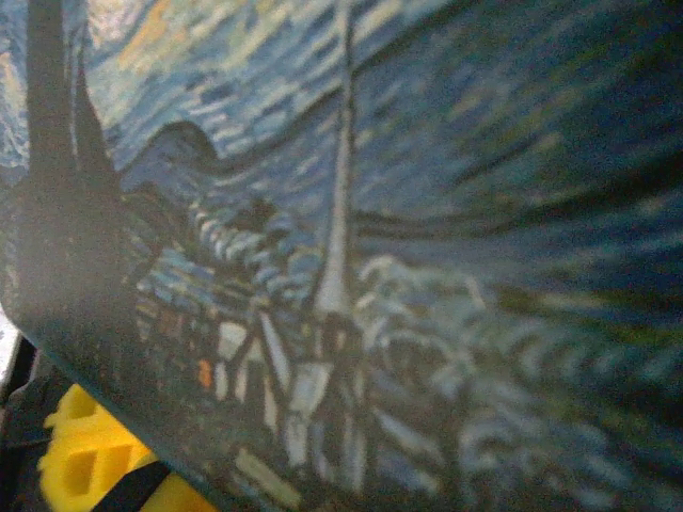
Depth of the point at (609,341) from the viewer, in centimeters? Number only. 2.6
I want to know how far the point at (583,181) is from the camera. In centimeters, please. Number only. 2.7
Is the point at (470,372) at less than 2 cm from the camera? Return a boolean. false
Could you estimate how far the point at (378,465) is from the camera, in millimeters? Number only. 35
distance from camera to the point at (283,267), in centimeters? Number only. 3.9
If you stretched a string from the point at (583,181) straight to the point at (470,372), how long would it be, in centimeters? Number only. 1.5
